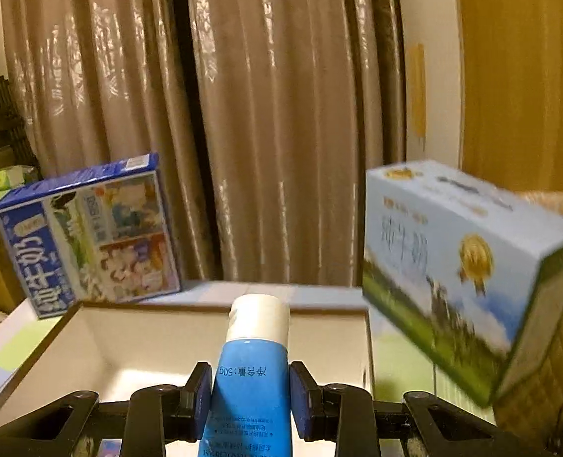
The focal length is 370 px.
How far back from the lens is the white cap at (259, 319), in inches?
About 5.4in.
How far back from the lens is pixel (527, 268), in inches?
About 10.8in.
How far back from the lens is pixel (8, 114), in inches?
About 61.1in.
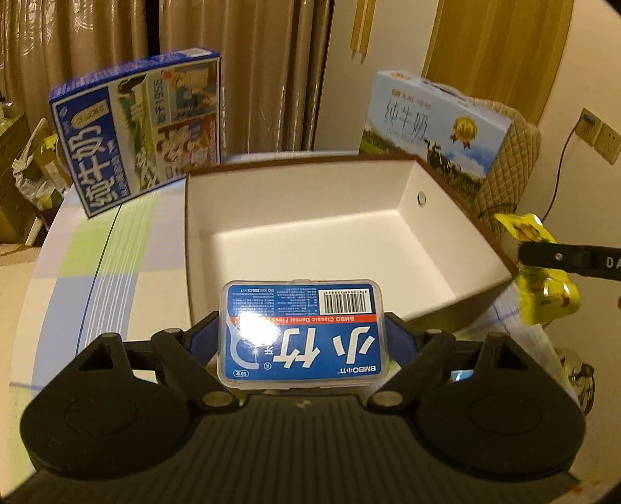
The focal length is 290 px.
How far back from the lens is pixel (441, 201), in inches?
About 15.2in.
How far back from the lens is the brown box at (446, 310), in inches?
About 9.3in.
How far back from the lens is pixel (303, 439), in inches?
About 1.9in.
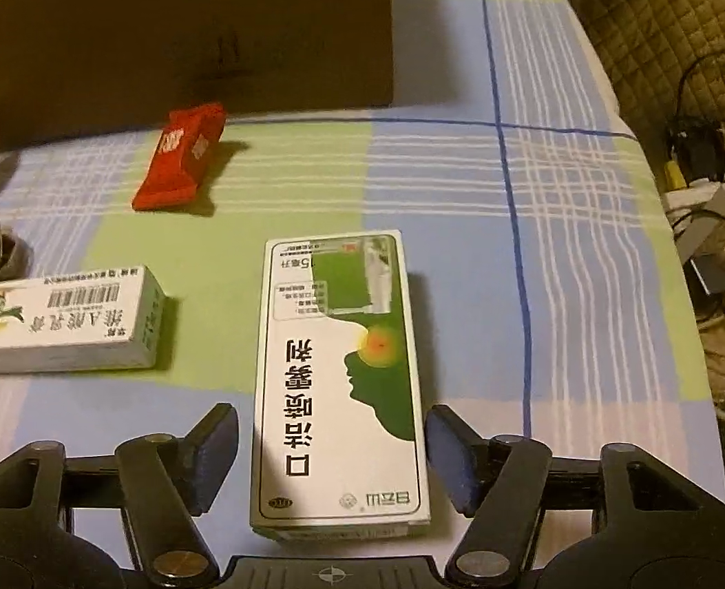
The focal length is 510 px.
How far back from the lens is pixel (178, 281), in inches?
About 9.3in.
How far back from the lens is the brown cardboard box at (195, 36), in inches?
About 9.8in.
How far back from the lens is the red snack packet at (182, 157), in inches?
About 9.9in.
